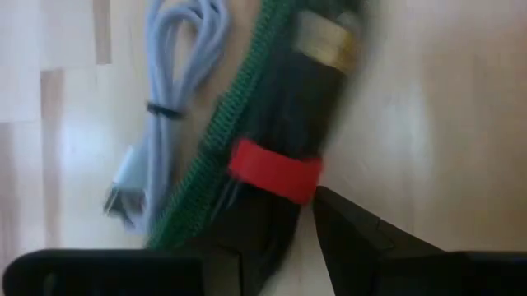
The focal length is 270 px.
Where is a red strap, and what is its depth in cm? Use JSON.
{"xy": [278, 173], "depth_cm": 9.0}
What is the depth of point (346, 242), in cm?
7.5
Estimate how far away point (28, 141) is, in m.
0.136
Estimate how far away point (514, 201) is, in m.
0.094
